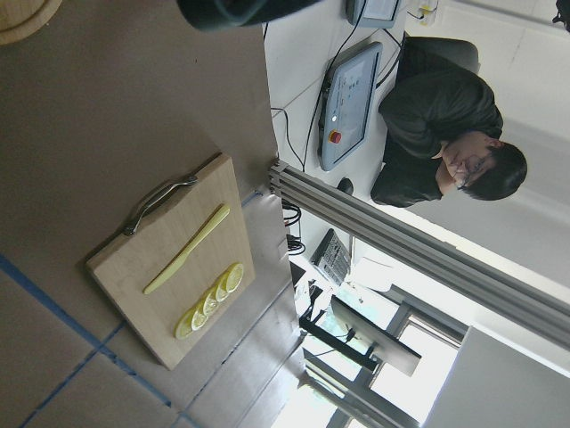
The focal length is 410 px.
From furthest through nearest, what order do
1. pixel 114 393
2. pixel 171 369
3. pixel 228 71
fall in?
pixel 171 369
pixel 114 393
pixel 228 71

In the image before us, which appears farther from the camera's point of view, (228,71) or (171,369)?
(171,369)

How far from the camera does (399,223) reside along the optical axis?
0.62 meters

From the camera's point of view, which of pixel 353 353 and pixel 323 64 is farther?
pixel 353 353

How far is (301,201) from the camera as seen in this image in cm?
70.5

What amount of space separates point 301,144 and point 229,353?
515mm

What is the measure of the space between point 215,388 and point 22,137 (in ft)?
2.60

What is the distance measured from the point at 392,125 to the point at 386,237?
31.96 inches

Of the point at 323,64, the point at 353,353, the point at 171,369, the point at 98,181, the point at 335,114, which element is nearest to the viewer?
the point at 98,181

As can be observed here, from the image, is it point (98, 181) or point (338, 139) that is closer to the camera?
point (98, 181)

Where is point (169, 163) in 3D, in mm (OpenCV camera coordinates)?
(-144, -66, 516)

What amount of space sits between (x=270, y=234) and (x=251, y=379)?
533 mm

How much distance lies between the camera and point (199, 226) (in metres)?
0.60

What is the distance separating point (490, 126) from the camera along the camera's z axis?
134.8 cm

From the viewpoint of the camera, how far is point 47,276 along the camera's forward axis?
0.45 metres

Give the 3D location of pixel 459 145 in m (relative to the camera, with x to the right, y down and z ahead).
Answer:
(0.571, -0.232, 1.362)

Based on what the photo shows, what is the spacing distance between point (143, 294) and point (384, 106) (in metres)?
1.01

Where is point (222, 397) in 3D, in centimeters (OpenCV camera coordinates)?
(-15.9, 45.6, 104.4)

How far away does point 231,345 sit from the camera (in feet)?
3.07

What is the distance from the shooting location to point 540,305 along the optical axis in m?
0.52

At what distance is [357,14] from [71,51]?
0.66 metres

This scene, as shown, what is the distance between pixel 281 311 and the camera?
1113 mm

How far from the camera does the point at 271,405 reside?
1.47m
